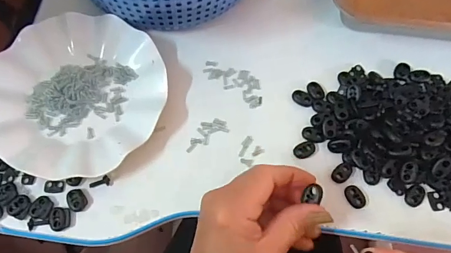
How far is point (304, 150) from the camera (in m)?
0.360
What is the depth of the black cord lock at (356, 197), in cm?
34.4
